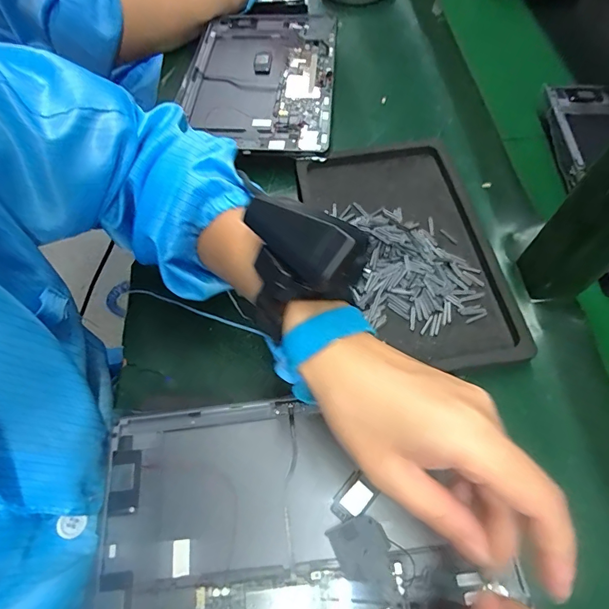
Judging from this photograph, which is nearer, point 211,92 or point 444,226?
point 444,226

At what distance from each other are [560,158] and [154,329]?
43.5 centimetres

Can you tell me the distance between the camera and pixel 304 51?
51.1cm

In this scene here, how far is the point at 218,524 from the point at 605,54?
2.824 ft

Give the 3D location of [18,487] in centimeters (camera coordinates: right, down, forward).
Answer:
(-17.7, 11.3, 25.2)

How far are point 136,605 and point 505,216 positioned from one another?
0.430 metres

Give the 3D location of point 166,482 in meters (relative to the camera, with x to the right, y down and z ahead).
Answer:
(-0.094, 0.121, 0.277)

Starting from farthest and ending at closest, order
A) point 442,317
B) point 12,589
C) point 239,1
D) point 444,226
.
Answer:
point 239,1 > point 444,226 > point 442,317 > point 12,589

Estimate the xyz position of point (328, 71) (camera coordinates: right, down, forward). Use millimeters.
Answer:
(29, -275, 490)

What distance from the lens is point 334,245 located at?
7.60 inches

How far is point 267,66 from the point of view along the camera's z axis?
498 millimetres

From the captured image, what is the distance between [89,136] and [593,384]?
389mm

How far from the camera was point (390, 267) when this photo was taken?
1.182ft

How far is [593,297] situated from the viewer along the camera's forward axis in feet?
1.200

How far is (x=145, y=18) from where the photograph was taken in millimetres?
564

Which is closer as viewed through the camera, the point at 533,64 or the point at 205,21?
the point at 205,21

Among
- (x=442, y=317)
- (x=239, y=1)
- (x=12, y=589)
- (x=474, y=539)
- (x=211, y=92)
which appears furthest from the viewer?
(x=239, y=1)

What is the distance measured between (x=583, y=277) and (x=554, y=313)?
0.154 feet

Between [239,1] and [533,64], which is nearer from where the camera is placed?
[239,1]

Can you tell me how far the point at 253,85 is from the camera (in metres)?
0.485

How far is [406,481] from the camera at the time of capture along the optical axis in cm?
18.7

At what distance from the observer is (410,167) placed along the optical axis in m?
0.425

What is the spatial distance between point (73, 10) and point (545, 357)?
62.2cm
